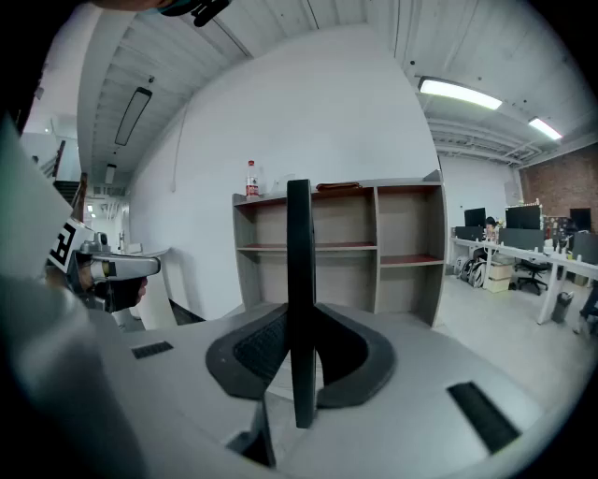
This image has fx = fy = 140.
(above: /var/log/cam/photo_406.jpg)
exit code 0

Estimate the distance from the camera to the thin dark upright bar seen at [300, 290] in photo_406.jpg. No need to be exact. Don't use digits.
ten centimetres
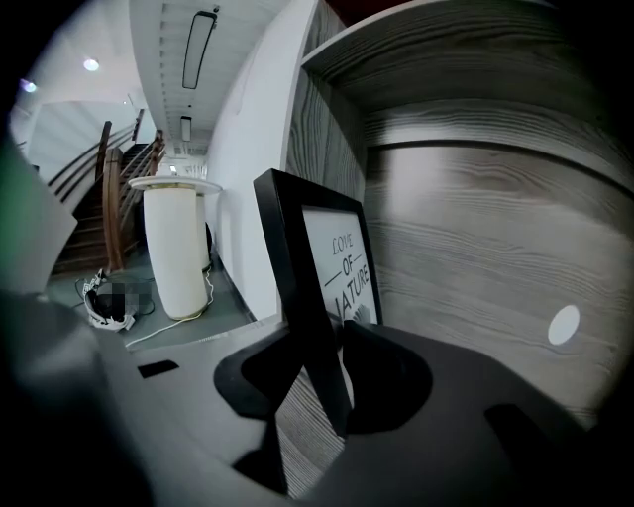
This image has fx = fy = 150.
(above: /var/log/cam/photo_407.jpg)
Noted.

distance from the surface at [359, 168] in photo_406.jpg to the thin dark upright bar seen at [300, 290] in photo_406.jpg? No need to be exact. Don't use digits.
sixty-four centimetres
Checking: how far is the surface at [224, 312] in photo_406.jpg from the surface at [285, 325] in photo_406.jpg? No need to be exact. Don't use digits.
one hundred thirteen centimetres
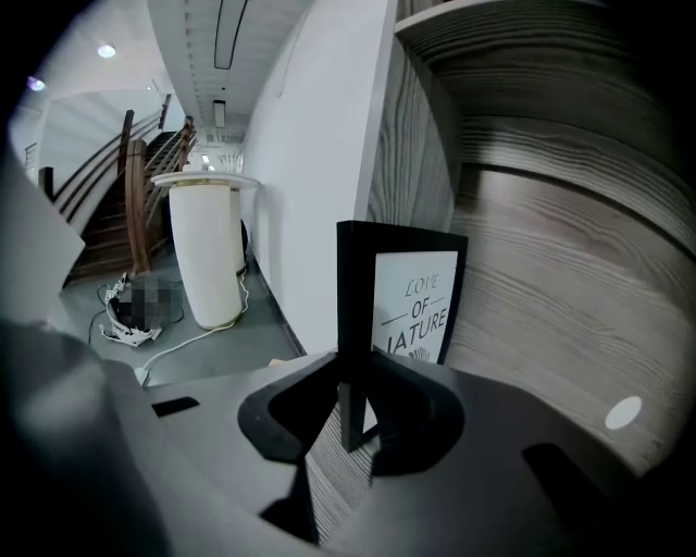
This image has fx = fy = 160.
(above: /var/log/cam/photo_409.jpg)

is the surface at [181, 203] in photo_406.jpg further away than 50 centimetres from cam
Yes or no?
yes
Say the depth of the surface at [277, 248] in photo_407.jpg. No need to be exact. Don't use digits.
eight centimetres
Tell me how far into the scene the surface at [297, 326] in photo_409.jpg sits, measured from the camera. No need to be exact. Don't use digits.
sixty-five centimetres
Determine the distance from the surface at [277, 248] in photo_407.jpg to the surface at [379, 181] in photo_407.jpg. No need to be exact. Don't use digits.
eighteen centimetres
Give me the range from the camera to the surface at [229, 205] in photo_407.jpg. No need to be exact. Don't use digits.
ninety-one centimetres
